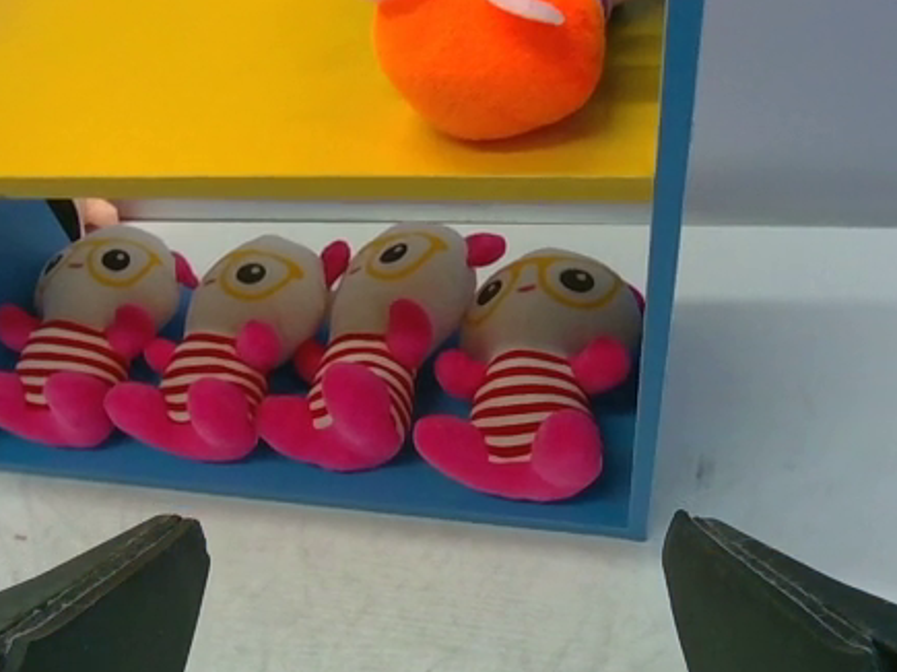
Say the depth of the yellow board at pixel (229, 83). Answer in a sentence.
I'd say 39.0 centimeters.
What's the along-axis gap between the gripper tips and the peach-headed toy at pixel (258, 308)? Tell me briefly.
Something like 33.9 centimeters.
aim check on the doll at pixel (491, 15), tolerance 4 centimeters
Write 1 for yes and 0 for no.
1
With 10 centimeters more along my pointing direction, would I still be short of the plush toy at pixel (409, 283)? Write 1 for yes and 0 for no.
1
Is the plush toy at pixel (409, 283) to the gripper's left or to its right? Tell me briefly.
The plush toy at pixel (409, 283)? left.
